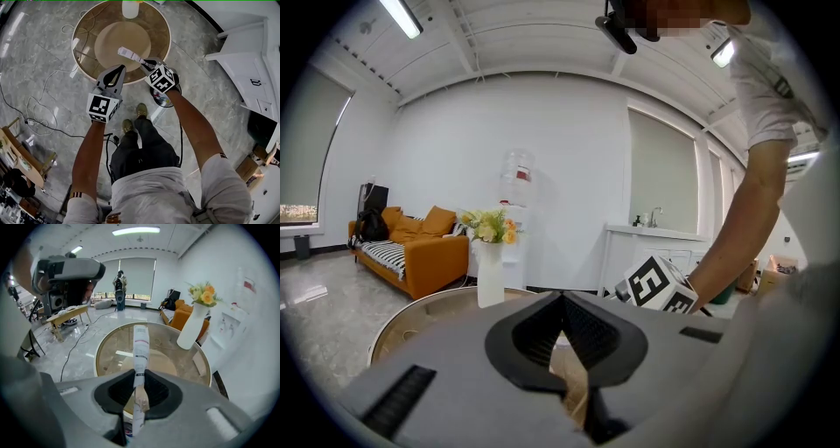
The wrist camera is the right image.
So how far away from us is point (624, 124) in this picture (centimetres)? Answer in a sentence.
Point (624, 124) is at a depth of 132.7cm.
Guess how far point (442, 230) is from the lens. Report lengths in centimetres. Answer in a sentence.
The estimated depth of point (442, 230) from the camera is 106.3cm.
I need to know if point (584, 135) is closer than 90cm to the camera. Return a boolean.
False
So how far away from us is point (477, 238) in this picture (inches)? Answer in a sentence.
The estimated depth of point (477, 238) from the camera is 15.0in.
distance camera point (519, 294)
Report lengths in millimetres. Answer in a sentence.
Point (519, 294) appears at a camera distance of 530mm.
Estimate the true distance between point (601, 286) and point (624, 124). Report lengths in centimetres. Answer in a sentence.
From point (601, 286) to point (624, 124) it is 193.2cm.
